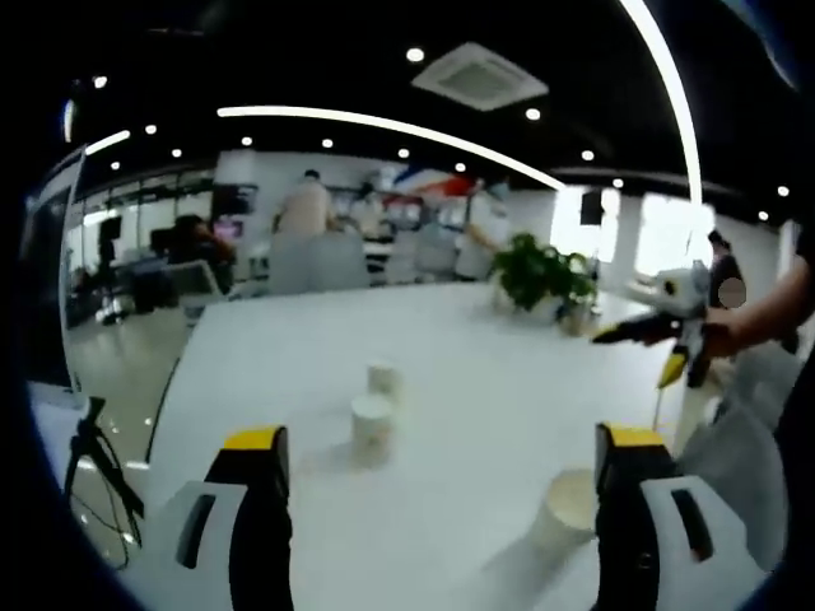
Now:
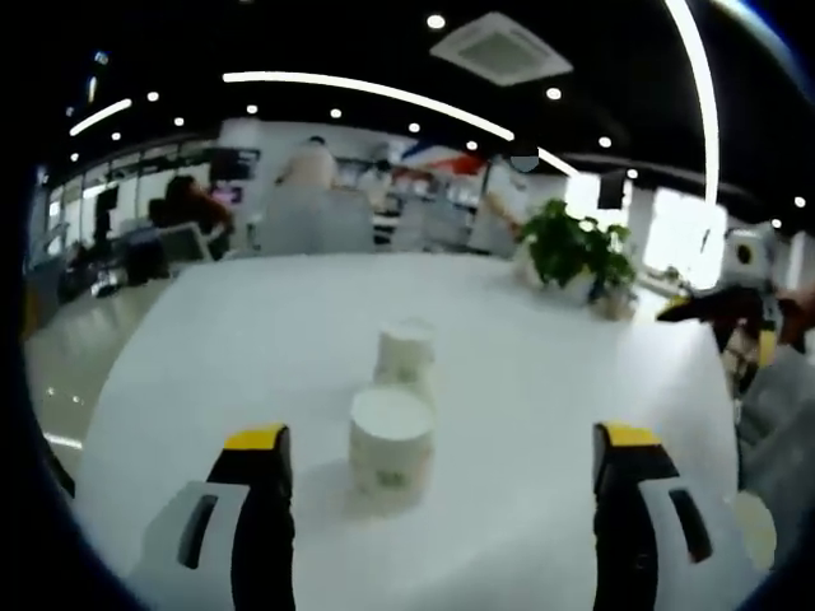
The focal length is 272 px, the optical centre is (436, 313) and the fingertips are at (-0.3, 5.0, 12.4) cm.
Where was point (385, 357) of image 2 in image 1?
[372, 383]
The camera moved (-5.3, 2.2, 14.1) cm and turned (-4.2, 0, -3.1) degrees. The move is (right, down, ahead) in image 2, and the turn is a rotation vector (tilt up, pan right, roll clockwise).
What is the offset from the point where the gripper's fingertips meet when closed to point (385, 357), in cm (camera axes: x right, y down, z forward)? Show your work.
In image 1: (372, 383)
Lens distortion: too large to triangulate
Depth by eye ~ 25.1 cm
Right of the camera = (x - centre x) * depth / focal length = (385 - 436) * 25.1 / 272 = -4.7 cm
Down from the camera = (y - centre y) * depth / focal length = (357 - 313) * 25.1 / 272 = 4.1 cm
From the fingertips = (right, down, depth) - fingertips = (-4.7, 4.1, 25.1) - (-0.3, 5.0, 12.4) = (-4.4, -0.9, 12.7) cm
Is that point where the fingertips would close? no
